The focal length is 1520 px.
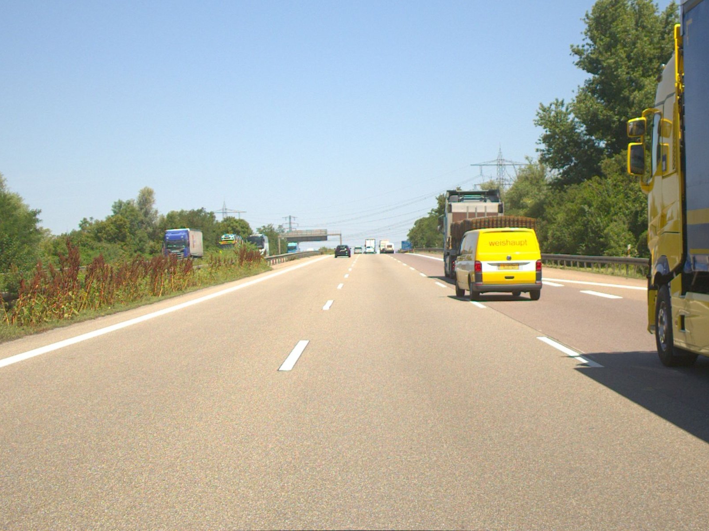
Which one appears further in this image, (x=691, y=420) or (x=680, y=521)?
(x=691, y=420)

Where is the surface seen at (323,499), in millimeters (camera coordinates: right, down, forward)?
(-183, 1362, 8905)

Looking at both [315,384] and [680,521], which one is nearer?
[680,521]

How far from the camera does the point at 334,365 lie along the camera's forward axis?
737 inches

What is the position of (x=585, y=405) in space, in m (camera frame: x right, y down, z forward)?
(2.11, 1.27, 13.90)

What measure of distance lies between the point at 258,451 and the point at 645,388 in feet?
18.1

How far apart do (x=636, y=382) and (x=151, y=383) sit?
5219 millimetres

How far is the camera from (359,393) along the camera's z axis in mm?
15251

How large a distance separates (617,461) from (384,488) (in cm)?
192

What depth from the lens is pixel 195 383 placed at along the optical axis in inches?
649

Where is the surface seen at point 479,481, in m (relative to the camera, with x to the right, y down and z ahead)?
(0.79, 1.35, 9.60)

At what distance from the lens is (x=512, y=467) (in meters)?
10.1

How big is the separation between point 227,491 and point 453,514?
1587 mm

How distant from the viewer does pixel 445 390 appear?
15465mm

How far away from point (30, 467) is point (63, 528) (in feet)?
7.62

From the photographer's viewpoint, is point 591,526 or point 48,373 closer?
point 591,526

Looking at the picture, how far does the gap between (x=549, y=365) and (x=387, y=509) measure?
9.97m

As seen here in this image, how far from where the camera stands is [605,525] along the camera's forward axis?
800 cm

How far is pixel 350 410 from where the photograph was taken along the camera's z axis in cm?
1370

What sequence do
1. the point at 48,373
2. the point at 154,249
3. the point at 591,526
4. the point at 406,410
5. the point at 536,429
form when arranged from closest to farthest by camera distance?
the point at 591,526, the point at 536,429, the point at 406,410, the point at 48,373, the point at 154,249

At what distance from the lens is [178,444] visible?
37.7ft

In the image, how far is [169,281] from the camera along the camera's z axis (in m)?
47.5

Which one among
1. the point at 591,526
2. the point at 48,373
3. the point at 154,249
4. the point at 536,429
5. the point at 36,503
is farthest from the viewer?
the point at 154,249
